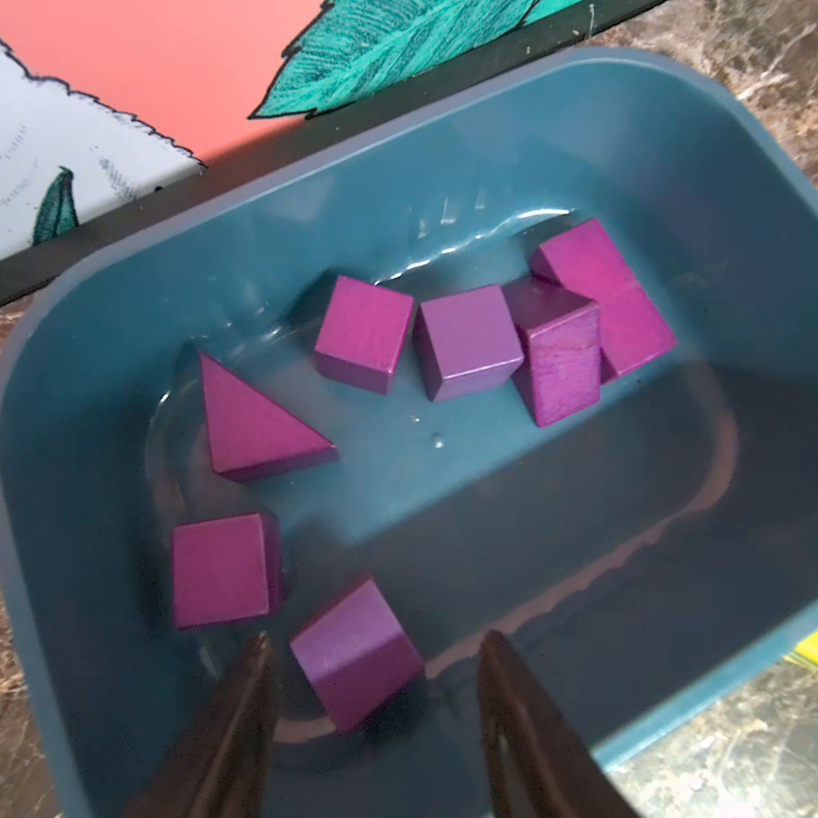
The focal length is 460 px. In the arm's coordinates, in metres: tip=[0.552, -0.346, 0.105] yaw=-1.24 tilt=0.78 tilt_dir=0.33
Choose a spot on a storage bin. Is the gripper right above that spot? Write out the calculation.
Storage bin: pixel (808, 333)
Spot straight below the gripper: (374, 625)
Error right in the image ~ 0.139 m
Error up in the image ~ 0.081 m
Image right, in the arm's axes = (cos(yaw), sin(yaw)) = (cos(-1.24), sin(-1.24)) = (0.325, -0.946)
Image up, in the arm's axes = (-sin(yaw), cos(yaw)) = (0.946, 0.325)
Move = error right * image right + error up * image up = 0.139 * (0.325, -0.946) + 0.081 * (0.946, 0.325) = (0.122, -0.105) m
Goal = tip + move = (0.552, -0.346) + (0.122, -0.105) = (0.674, -0.451) m
Distance to move = sqrt(0.122**2 + (-0.105)**2) = 0.161 m
Lined up (within 0.02 m)? 0.161 >= 0.02, so no
